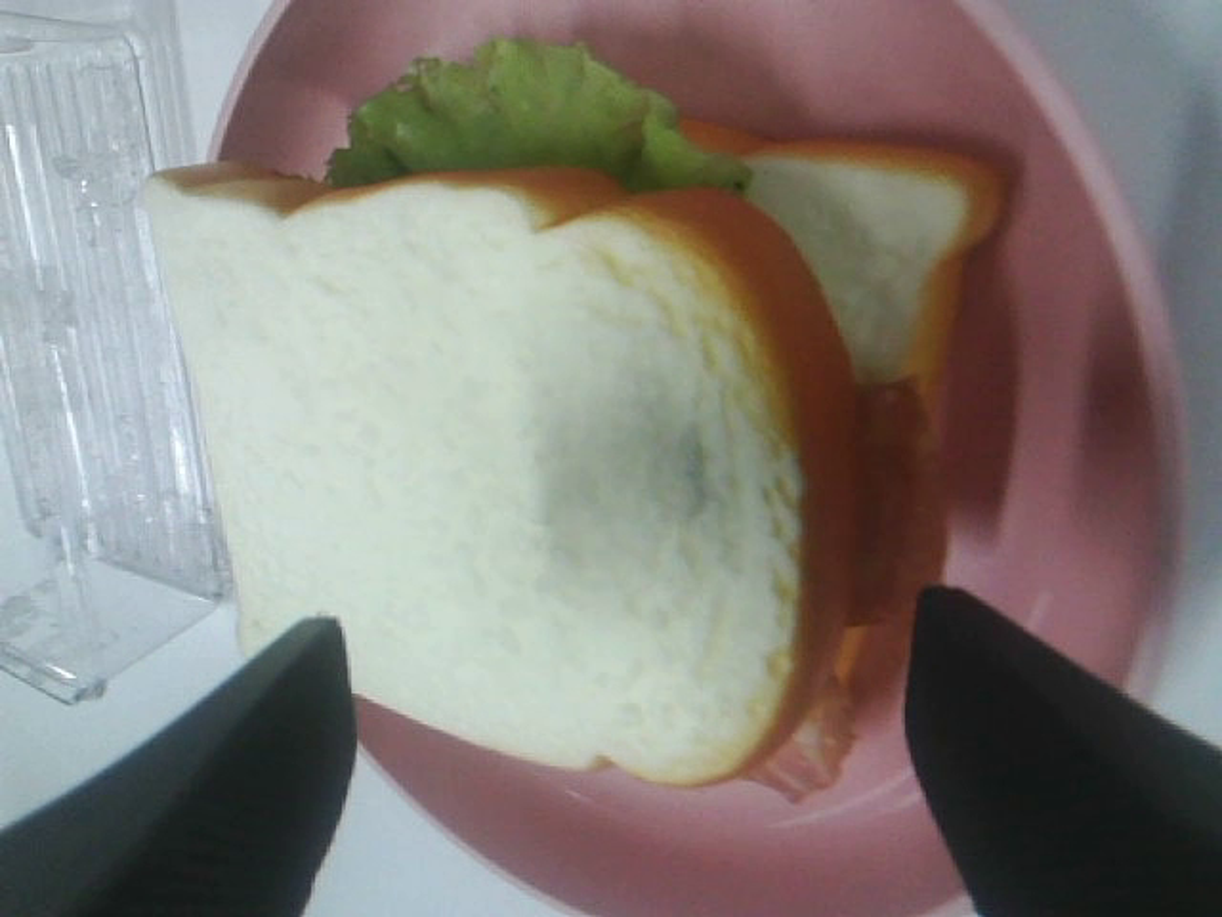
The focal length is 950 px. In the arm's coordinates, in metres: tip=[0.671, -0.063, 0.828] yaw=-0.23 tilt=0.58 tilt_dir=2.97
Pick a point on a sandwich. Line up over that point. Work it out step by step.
Sandwich: at (566, 396)
Where the gripper would land: (707, 578)
Gap right in the image ≈ -0.026 m
Gap up in the image ≈ 0.024 m
Image right, in the arm's axes = (cos(yaw), sin(yaw)) = (cos(-0.23), sin(-0.23)) = (0.974, -0.228)
Image up, in the arm's axes = (-sin(yaw), cos(yaw)) = (0.228, 0.974)
Move = gap right × image right + gap up × image up = -0.026 × (0.974, -0.228) + 0.024 × (0.228, 0.974) = (-0.020, 0.029) m
Target = tip + move = (0.671, -0.063) + (-0.020, 0.029) = (0.651, -0.034) m
Distance to move = √((-0.020)² + 0.029²) = 0.035 m
Lined up already (within 0.02 m)? 0.035 ≥ 0.02, so no
